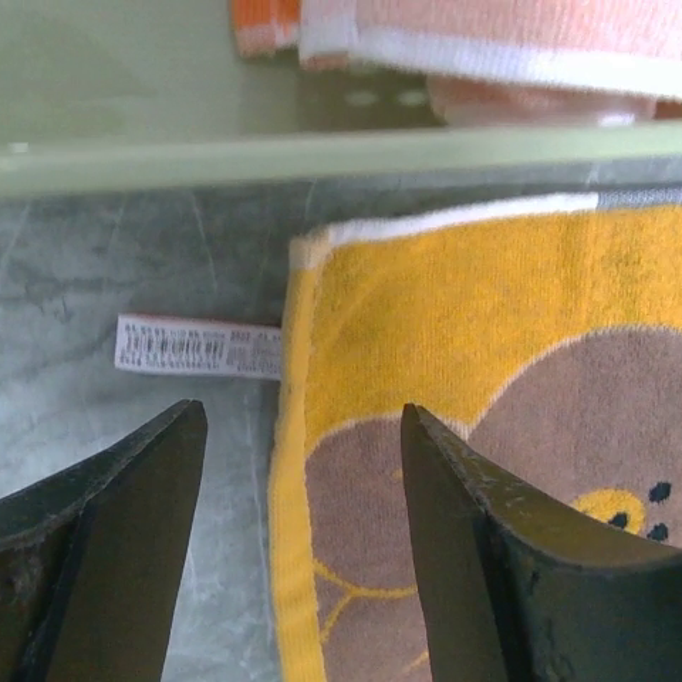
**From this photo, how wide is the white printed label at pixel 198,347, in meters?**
0.016

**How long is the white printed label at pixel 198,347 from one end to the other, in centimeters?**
4.7

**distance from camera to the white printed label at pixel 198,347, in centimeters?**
17.6

